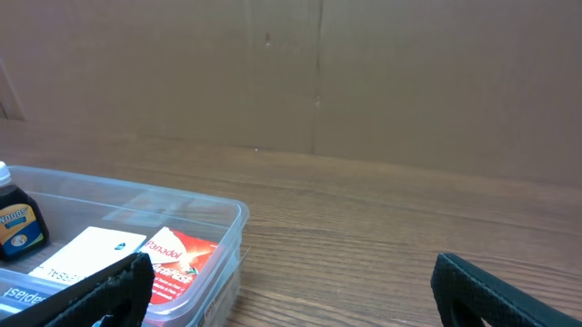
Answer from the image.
[INFO] the dark bottle seen at (x=23, y=226) left-right relation to gripper: left
[INFO] the dark bottle seen at (x=23, y=226) distance along gripper axis: 203 mm
